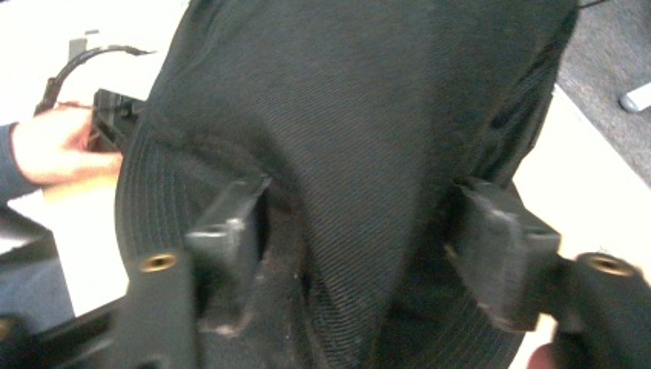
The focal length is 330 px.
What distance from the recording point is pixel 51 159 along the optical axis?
0.304m

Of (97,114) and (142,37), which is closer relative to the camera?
(97,114)

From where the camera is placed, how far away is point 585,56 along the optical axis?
1217mm

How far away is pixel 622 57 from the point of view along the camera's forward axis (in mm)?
1219

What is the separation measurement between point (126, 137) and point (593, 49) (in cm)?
156.7

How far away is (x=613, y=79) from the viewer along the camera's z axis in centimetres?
118.3

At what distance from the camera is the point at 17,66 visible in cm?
42.8

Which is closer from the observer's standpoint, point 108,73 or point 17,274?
point 108,73

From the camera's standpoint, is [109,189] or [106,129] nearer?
[106,129]

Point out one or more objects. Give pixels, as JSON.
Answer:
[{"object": "hat", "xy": [361, 139]}]

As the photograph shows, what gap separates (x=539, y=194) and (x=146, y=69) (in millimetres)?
427

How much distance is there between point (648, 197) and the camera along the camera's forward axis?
15.62 inches

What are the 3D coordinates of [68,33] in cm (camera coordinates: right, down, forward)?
(-34.8, -20.5, 45.0)

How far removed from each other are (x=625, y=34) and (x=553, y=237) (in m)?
1.718

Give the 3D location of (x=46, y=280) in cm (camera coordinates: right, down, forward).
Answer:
(-30.7, 10.6, 36.6)

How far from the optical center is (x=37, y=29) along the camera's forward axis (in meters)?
0.449

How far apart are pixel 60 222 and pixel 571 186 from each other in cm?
58.4

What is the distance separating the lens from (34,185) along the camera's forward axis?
312mm
